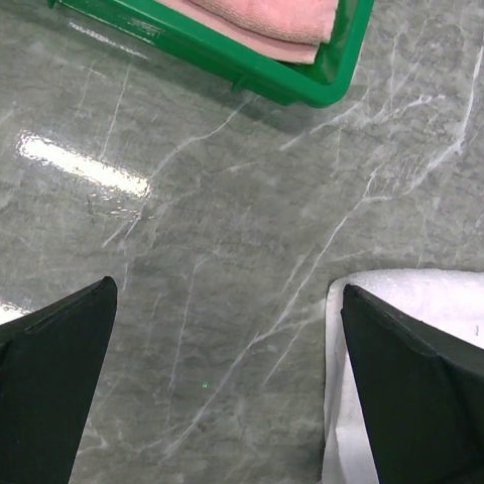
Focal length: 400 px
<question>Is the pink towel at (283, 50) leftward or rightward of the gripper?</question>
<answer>Right.</answer>
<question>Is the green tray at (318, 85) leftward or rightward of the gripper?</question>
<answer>Right.</answer>
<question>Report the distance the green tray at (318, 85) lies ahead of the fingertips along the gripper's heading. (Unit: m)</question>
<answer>0.152 m.</answer>
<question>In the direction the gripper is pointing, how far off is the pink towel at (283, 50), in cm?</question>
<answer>20.1 cm.</answer>
